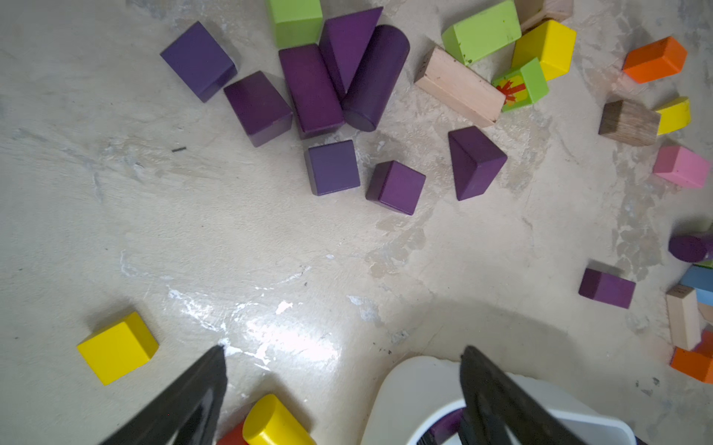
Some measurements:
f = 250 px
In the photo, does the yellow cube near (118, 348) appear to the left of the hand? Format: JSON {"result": true}
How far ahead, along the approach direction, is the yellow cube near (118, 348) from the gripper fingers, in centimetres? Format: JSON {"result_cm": 4.3}
